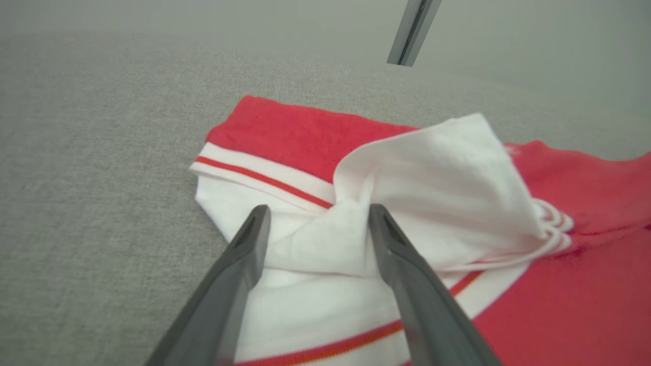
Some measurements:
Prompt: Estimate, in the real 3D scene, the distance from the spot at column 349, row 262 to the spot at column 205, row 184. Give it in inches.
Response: 3.0 in

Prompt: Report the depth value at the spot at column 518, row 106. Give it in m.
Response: 0.258 m

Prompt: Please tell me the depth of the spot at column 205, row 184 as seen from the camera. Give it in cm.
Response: 11.7 cm

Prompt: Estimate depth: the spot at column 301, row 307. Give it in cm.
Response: 9.2 cm

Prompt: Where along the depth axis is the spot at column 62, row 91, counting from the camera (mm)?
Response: 155 mm

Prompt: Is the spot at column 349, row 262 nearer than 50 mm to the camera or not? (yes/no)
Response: no

